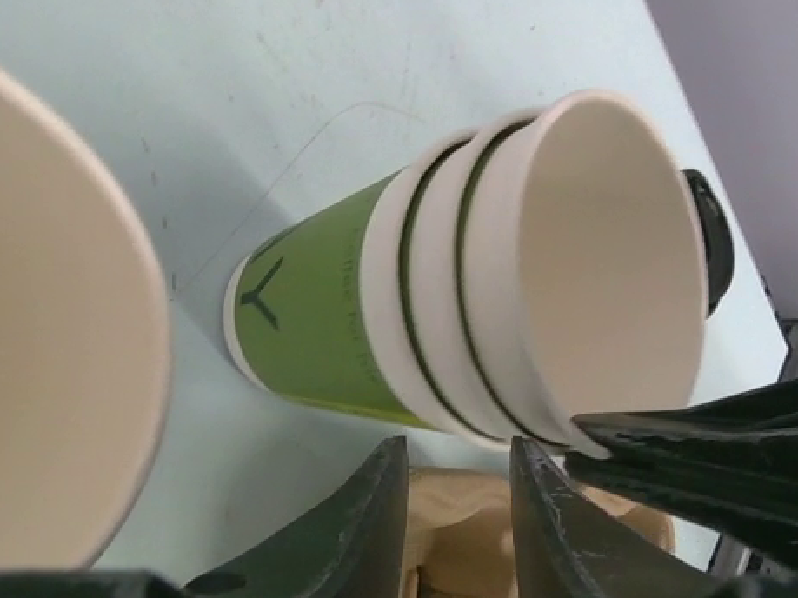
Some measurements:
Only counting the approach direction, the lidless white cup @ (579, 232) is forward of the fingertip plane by 79 mm.
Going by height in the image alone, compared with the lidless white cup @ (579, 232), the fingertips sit lower.
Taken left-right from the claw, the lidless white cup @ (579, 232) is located 37 mm right.
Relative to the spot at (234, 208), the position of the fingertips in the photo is lower.
